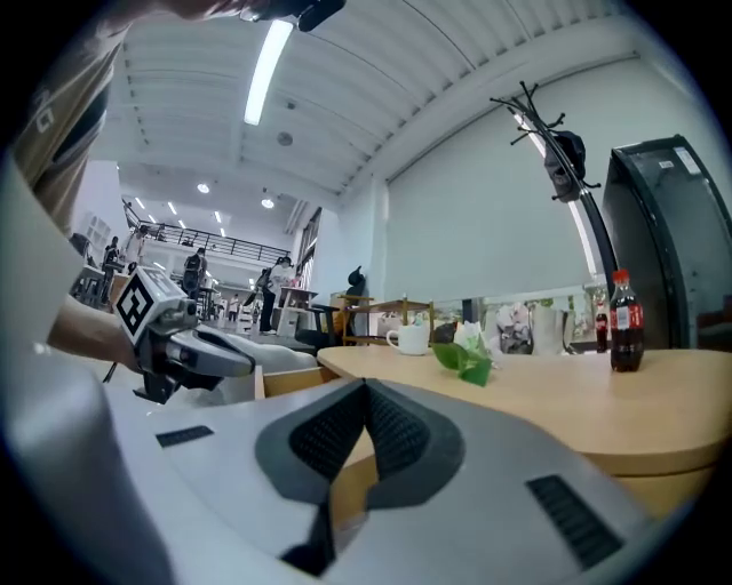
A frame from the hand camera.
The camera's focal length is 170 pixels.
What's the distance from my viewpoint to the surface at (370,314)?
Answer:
1.85 m
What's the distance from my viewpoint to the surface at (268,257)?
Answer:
7.13 m
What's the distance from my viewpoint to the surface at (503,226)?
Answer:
1.00 m
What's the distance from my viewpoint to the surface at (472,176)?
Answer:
1.22 m
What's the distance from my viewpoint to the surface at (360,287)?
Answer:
1.82 m
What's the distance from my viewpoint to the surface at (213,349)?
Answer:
0.15 m
